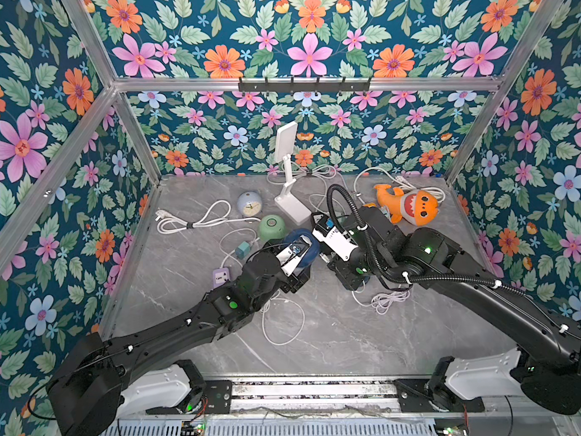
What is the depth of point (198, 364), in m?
0.81
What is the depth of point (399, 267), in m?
0.47
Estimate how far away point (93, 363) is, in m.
0.47
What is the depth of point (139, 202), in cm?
116.2
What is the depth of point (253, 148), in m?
1.16
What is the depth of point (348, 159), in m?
1.21
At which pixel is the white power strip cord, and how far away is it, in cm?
(402, 182), 117.9 cm
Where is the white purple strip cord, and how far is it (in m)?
(218, 212), 1.116 m
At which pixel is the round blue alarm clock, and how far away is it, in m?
(249, 203), 1.043 m
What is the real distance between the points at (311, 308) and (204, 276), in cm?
34.1
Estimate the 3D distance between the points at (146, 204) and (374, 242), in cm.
98.2
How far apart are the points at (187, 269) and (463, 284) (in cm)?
79.3
